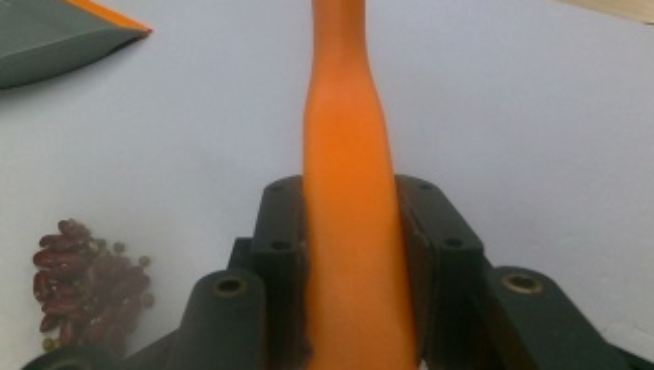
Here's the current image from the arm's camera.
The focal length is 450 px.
Measured from the camera, the closer of point 640,25 and point 65,352 is point 65,352.
In this image, the depth of point 432,275 is roughly 8 cm.
The distance from point 640,25 to point 65,352 is 37 cm.
Point 30,204 and point 258,292 are 21 cm apart.
The estimated depth of point 565,319 from the camera is 6 cm.
Of point 30,204 and point 258,292, the one with the larger depth is point 30,204.
